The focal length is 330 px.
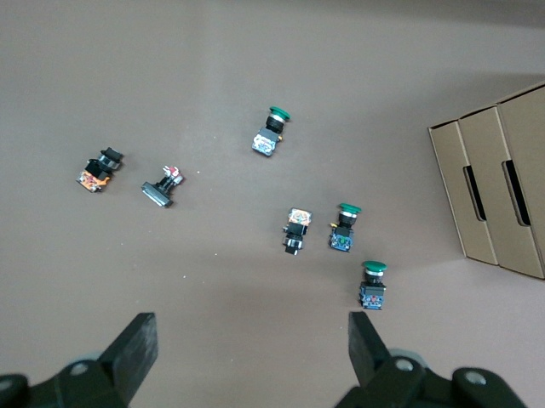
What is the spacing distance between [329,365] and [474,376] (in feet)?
1.780

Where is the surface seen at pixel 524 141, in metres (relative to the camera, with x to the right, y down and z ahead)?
(0.296, -0.076, 0.386)

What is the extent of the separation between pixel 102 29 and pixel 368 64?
0.459 meters

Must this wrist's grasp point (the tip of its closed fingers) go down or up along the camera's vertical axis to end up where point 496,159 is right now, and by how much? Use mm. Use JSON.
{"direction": "up", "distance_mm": 121}

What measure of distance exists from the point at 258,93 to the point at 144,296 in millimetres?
404

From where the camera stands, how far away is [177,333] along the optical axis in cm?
57.6

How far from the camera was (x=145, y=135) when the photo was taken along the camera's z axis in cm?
56.3

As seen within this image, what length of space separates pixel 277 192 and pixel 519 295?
47.3 cm

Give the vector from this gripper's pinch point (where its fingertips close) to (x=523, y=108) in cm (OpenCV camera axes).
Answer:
(29.6, -17.1, 21.0)

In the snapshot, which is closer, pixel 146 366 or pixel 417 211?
pixel 146 366

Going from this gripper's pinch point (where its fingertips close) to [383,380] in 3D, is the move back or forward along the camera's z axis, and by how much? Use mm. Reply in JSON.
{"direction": "back", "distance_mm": 64}

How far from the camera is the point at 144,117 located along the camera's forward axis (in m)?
0.562

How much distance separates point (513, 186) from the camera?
0.422 metres

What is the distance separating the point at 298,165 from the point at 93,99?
36.9 cm

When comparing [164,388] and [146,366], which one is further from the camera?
[164,388]

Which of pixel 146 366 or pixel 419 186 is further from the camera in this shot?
pixel 419 186

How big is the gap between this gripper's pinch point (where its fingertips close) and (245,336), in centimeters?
45.1

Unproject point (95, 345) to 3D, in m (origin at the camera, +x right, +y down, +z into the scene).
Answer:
(-0.314, 0.247, 0.574)

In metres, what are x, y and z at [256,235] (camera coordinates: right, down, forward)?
(-0.031, 0.053, 0.573)

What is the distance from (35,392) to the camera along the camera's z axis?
0.103m

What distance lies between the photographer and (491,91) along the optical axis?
1.882 ft

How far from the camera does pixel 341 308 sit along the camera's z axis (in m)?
0.581

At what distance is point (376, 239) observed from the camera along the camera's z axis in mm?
579

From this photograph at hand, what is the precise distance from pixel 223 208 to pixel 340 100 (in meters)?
0.275

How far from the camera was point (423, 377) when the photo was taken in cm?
10.0
